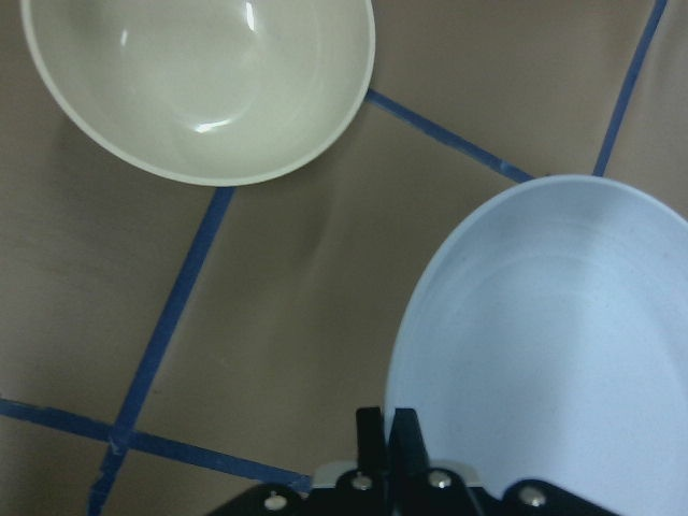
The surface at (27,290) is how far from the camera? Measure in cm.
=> 24
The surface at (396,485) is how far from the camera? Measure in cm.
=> 12
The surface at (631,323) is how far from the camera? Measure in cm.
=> 22
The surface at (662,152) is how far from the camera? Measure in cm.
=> 42
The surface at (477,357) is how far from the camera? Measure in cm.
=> 19
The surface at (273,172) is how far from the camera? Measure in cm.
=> 27
